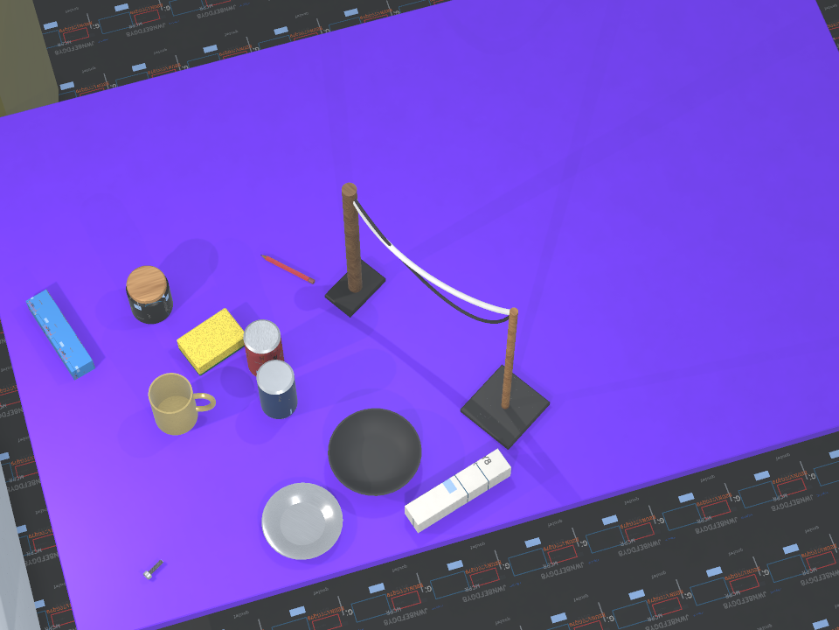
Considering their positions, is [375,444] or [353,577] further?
[353,577]

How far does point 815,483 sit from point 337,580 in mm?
1049

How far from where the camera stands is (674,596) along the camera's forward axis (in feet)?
15.066

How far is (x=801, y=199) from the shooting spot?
13.392ft

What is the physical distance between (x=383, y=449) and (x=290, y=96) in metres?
0.746

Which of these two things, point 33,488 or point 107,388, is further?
point 33,488

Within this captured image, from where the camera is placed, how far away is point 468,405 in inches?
153.18

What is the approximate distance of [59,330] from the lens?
3.927 metres

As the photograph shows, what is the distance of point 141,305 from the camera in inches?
153.59

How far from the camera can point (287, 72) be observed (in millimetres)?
4198

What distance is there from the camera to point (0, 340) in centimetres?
484.0

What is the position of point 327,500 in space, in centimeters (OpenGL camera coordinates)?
(-16.1, -32.3, -381.7)

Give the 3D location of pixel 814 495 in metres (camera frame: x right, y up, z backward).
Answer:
(0.849, -0.388, -4.686)

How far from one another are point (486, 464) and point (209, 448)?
0.494 m

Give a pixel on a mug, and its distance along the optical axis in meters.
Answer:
(176,403), 3.904 meters

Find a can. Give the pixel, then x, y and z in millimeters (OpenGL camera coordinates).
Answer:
[262,344], at (-275, -51, -3824)

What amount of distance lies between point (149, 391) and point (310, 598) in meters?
0.939

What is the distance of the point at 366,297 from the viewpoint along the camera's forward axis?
13.062ft

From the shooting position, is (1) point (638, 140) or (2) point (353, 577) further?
(2) point (353, 577)
